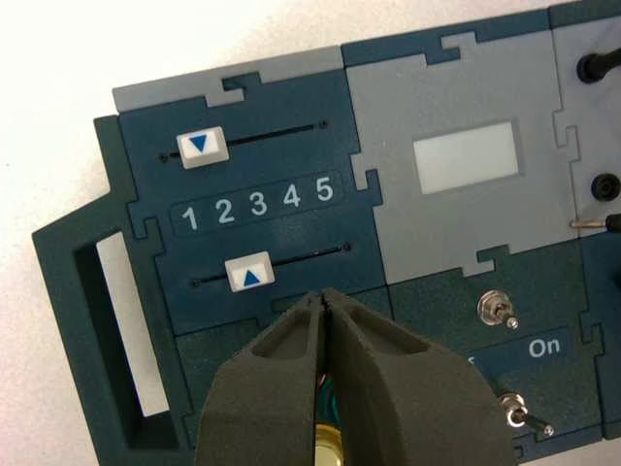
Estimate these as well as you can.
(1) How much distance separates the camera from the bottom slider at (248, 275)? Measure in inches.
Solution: 7.1in
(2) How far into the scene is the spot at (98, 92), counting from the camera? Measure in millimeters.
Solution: 247mm
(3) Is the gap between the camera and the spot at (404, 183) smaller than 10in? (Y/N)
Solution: Y
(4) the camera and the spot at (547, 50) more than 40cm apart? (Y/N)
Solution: N
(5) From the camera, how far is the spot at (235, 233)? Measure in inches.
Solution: 7.2in
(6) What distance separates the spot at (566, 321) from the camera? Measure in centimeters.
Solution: 21.0cm
